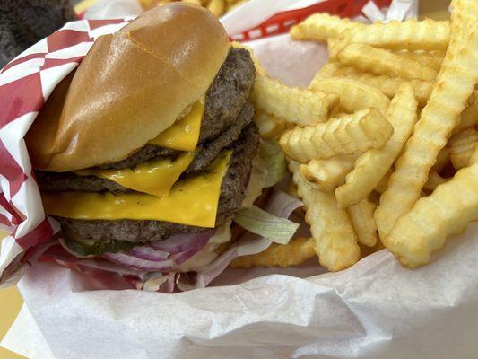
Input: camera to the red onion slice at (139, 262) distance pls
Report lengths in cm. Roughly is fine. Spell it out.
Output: Thirty-eight centimetres
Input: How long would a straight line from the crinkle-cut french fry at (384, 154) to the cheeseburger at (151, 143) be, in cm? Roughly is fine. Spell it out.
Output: Ten centimetres
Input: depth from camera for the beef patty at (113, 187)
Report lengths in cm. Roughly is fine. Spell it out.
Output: Thirty-five centimetres
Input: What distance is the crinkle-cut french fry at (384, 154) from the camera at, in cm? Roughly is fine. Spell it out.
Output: Thirty-two centimetres
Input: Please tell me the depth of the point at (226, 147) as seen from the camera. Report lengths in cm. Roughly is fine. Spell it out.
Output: Thirty-seven centimetres
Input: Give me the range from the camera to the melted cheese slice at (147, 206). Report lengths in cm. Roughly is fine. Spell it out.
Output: Thirty-five centimetres
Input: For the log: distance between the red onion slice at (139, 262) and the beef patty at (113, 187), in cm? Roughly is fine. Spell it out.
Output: Five centimetres
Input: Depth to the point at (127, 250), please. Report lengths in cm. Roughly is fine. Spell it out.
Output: Thirty-eight centimetres
